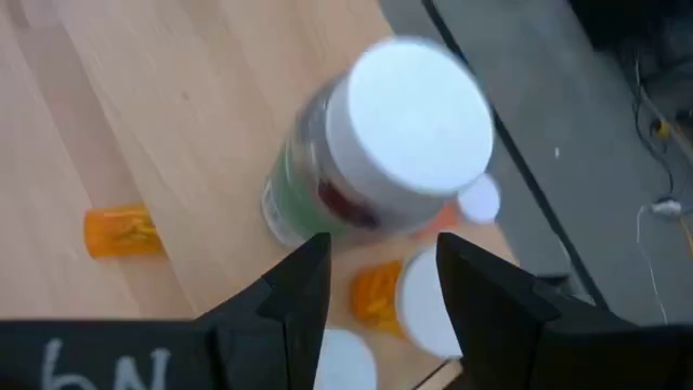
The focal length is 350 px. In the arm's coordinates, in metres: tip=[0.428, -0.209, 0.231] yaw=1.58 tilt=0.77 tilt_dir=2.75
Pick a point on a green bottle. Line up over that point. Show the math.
Green bottle: at (379, 142)
Spot straight below the gripper: (306, 282)
Offset right in the picture ~ -0.011 m, ignoring height (the point only appears right of the landing spot because of the viewpoint)
Offset up in the picture ~ 0.025 m
Picture right, in the arm's axes = (cos(yaw), sin(yaw)) = (cos(1.58), sin(1.58)) = (-0.009, 1.000)
Picture up, in the arm's axes = (-sin(yaw), cos(yaw)) = (-1.000, -0.009)
Move = offset right * picture right + offset up * picture up = -0.011 * (-0.009, 1.000) + 0.025 * (-1.000, -0.009) = (-0.025, -0.011) m
New position = tip + move = (0.428, -0.209) + (-0.025, -0.011) = (0.403, -0.220) m
Length of the move = sqrt((-0.025)**2 + (-0.011)**2) = 0.027 m
Lined up already (within 0.02 m)? 0.027 >= 0.02, so no
